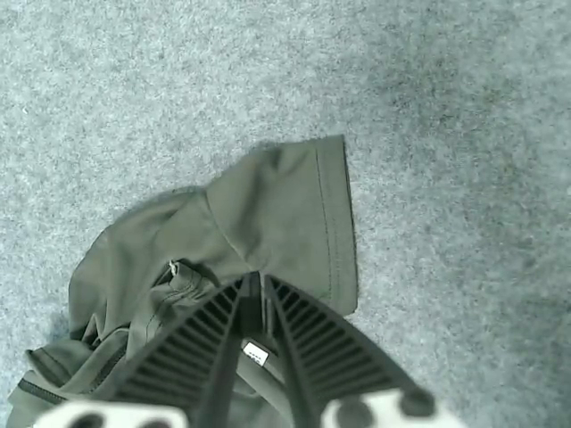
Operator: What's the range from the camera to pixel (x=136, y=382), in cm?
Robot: 8.2
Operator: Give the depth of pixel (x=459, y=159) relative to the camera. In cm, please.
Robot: 24.9
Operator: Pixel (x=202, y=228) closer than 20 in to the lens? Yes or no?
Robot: yes
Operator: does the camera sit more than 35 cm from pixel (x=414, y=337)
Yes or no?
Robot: no
